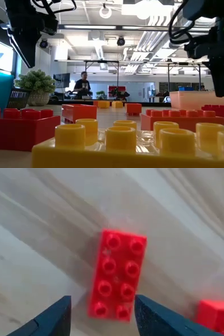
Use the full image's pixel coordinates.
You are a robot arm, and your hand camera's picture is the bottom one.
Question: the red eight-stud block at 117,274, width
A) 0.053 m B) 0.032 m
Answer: B

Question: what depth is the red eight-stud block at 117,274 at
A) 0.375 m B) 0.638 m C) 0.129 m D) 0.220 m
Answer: C

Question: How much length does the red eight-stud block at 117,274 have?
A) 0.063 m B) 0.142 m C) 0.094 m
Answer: A

